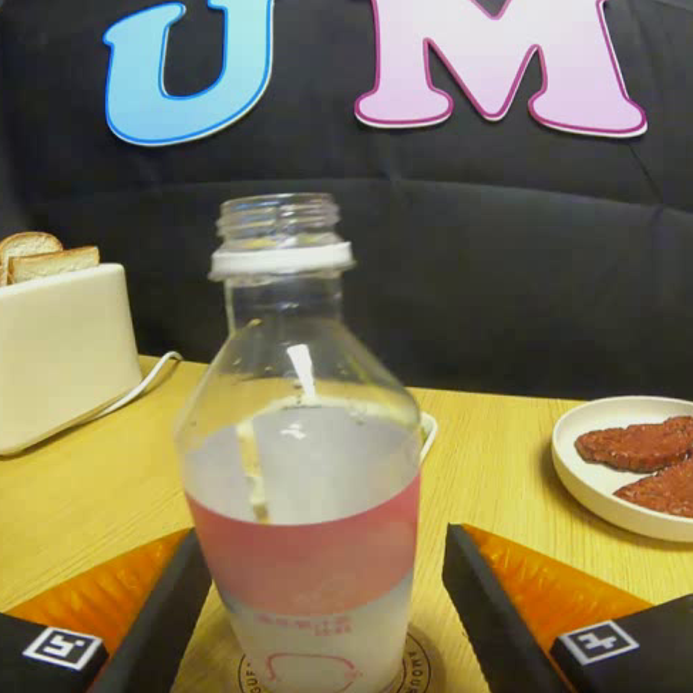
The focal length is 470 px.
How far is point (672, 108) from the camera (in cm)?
36.1
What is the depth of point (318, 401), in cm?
9.0
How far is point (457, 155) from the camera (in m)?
0.461
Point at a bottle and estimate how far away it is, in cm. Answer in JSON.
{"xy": [299, 444], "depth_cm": 8.7}
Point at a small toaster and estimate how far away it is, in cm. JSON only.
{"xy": [27, 345], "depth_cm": 34.0}
